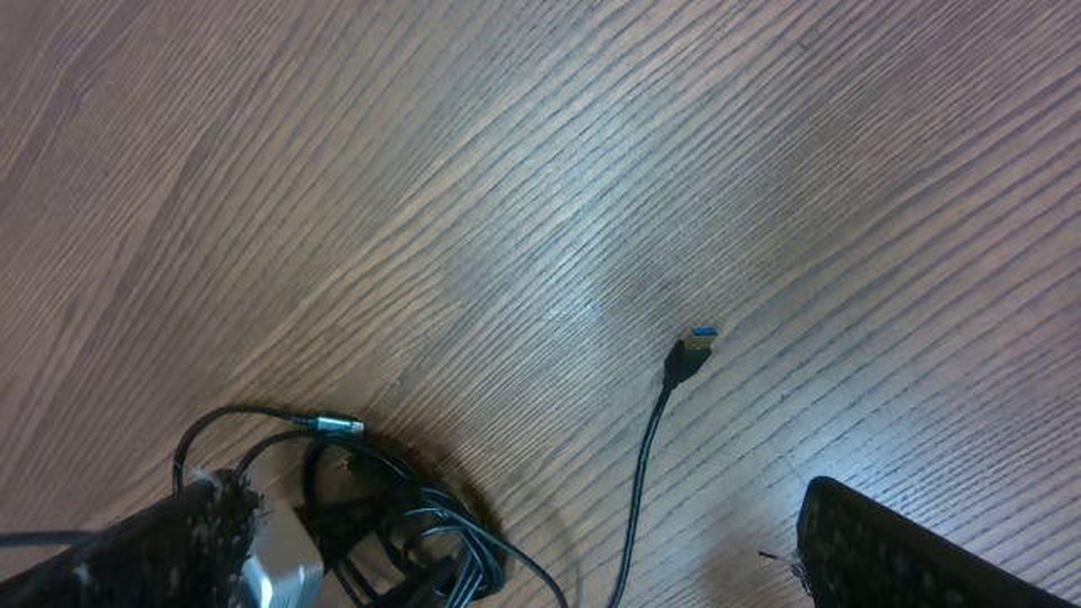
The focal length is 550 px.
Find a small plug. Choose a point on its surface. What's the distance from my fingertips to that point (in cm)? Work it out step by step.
Where the fingertips would meet: at (534, 502), depth ≈ 9.5 cm
Small plug: at (693, 348), depth ≈ 28.7 cm
Forward = object depth − fingertip depth = 28.7 − 9.5 = 19.2 cm
Right of the fingertips ≈ 8.3 cm
Down from the fingertips ≈ -1.0 cm
Total distance = √(forward² + right² + down²) = √(19.2² + 8.3² + (-1.0)²) = 20.9 cm
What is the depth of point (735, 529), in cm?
30.0
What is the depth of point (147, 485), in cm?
39.7
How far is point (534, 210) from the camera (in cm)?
29.9
